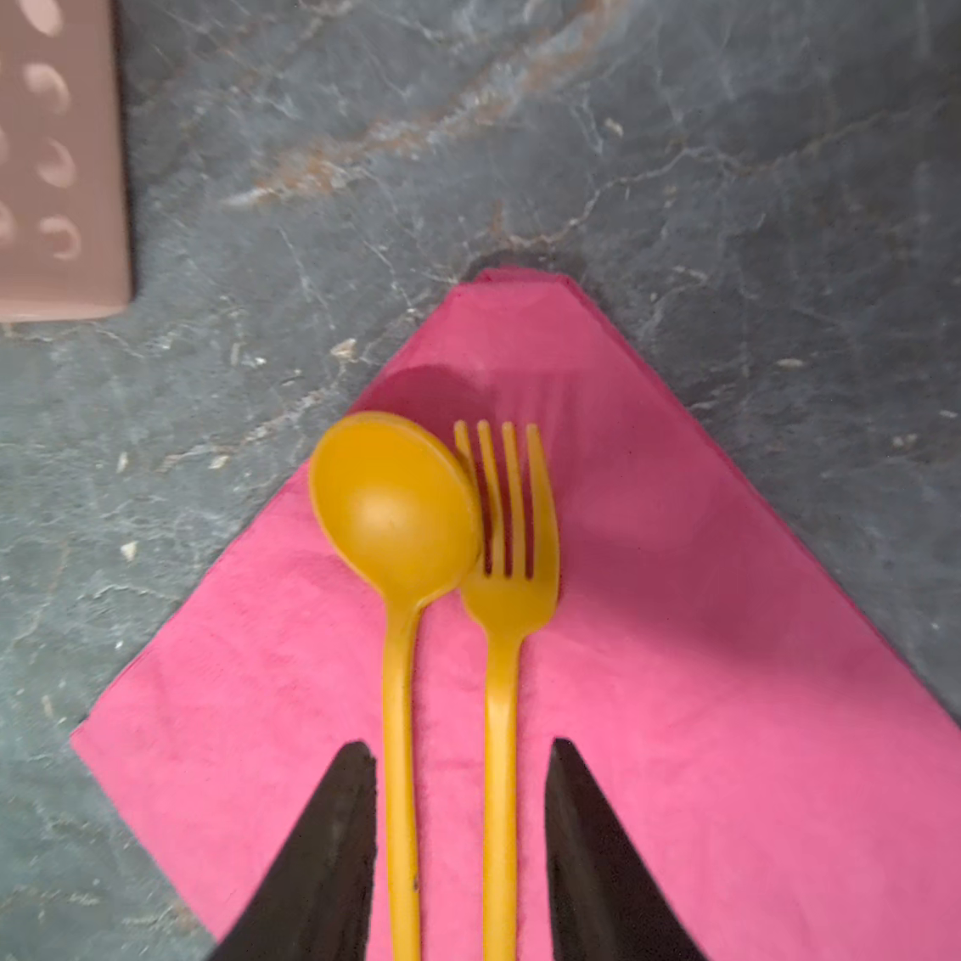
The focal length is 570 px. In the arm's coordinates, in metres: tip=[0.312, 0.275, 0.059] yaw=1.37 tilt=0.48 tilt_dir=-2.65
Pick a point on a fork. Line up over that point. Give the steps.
Fork: pixel (511, 552)
Spot straight below the gripper: (503, 680)
Gap right in the image ≈ 0.002 m
Gap up in the image ≈ 0.027 m
Image right, in the arm's axes = (cos(yaw), sin(yaw)) = (cos(1.37), sin(1.37)) = (0.199, 0.980)
Image up, in the arm's axes = (-sin(yaw), cos(yaw)) = (-0.980, 0.199)
Move = gap right * image right + gap up * image up = 0.002 * (0.199, 0.980) + 0.027 * (-0.980, 0.199) = (-0.026, 0.007) m
Target = tip + move = (0.312, 0.275) + (-0.026, 0.007) = (0.286, 0.282) m
Length of the move = sqrt((-0.026)^2 + 0.007^2) = 0.027 m
Lined up already (within 0.02 m)? 0.027 >= 0.02, so no
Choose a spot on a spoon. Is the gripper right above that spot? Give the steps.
Spoon: pixel (396, 507)
Spot straight below the gripper: (503, 680)
Gap right in the image ≈ -0.021 m
Gap up in the image ≈ 0.038 m
Image right, in the arm's axes = (cos(yaw), sin(yaw)) = (cos(1.37), sin(1.37)) = (0.199, 0.980)
Image up, in the arm's axes = (-sin(yaw), cos(yaw)) = (-0.980, 0.199)
Move = gap right * image right + gap up * image up = -0.021 * (0.199, 0.980) + 0.038 * (-0.980, 0.199) = (-0.041, -0.013) m
Target = tip + move = (0.312, 0.275) + (-0.041, -0.013) = (0.271, 0.262) m
Length of the move = sqrt((-0.041)^2 + (-0.013)^2) = 0.043 m
Lined up (within 0.02 m)? 0.043 >= 0.02, so no
